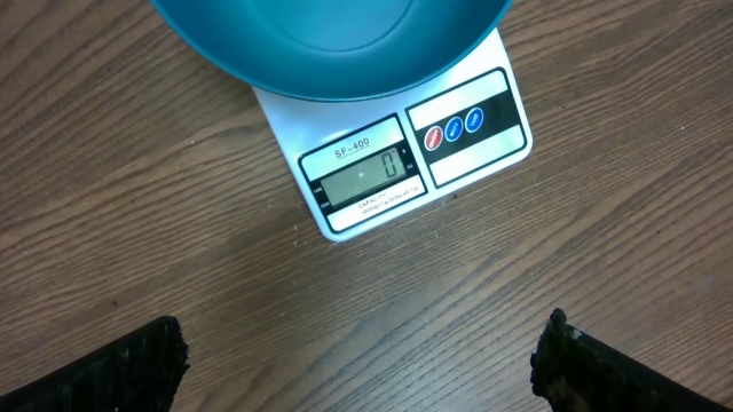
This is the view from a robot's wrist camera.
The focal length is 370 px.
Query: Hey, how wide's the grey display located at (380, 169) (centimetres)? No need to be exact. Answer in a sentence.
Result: A grasp on the grey display located at (380, 169) requires a jaw opening of about 2 cm.
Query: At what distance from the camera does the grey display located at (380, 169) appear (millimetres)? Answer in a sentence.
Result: Looking through the camera, the grey display located at (380, 169) is about 235 mm away.
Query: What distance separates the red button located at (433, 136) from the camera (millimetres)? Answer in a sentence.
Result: In camera coordinates, the red button located at (433, 136) has a depth of 235 mm.
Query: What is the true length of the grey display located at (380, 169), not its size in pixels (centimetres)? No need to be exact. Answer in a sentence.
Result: The actual length of the grey display located at (380, 169) is close to 5 cm.
